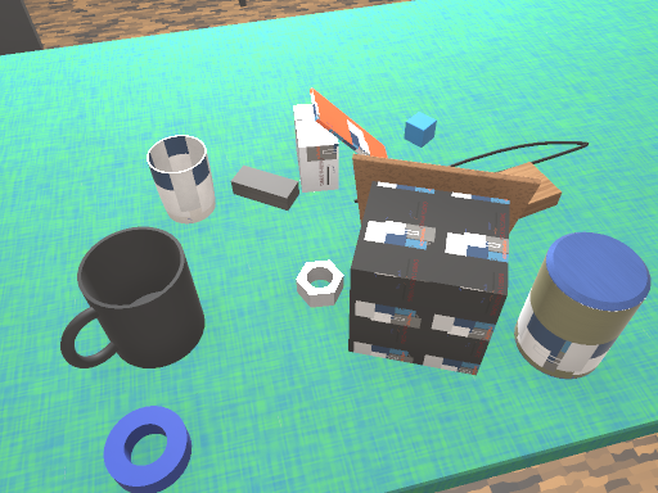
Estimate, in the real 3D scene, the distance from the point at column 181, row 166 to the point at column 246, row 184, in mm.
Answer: 71
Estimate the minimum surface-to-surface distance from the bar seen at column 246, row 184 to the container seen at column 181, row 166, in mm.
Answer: 20
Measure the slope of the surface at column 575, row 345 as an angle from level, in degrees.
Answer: 90
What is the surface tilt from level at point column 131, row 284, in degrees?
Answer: 90
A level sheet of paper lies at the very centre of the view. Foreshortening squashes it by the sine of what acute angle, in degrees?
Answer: 49
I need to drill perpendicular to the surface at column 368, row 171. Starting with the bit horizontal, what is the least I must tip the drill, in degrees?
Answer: 23
